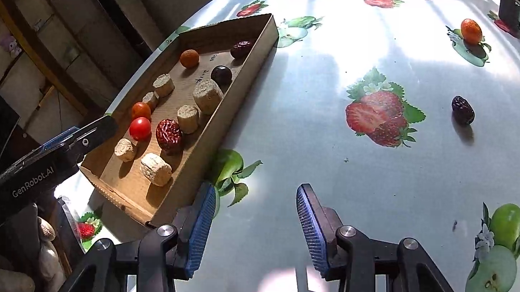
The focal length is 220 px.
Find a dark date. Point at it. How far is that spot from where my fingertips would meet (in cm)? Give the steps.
Where the fingertips would meet: pixel (256, 191), depth: about 12.9 cm
Dark date: pixel (169, 135), depth: about 21.6 cm
Forward = object depth - fingertip depth = 21.6 - 12.9 = 8.7 cm
Right of the fingertips: about -8.9 cm
Down from the fingertips: about -3.2 cm
Straight-line distance = sqrt(forward^2 + right^2 + down^2) = sqrt(8.7^2 + (-8.9)^2 + (-3.2)^2) = 12.9 cm
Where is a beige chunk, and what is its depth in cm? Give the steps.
Pixel: (207, 95)
Opposite edges: (196, 104), (219, 89)
Apparent size = sqrt((219 - 196)^2 + (104 - 89)^2) = 27 px
Real size: about 2.9 cm
Depth = focal length * real size / apparent size = 220 * 2.9 / 27 = 23.6 cm
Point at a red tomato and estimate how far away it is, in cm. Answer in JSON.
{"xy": [139, 128], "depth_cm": 24.8}
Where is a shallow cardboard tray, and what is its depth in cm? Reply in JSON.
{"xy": [121, 183], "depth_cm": 23.5}
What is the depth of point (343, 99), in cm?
19.2
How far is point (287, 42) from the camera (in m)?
0.283
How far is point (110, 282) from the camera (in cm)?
4.7
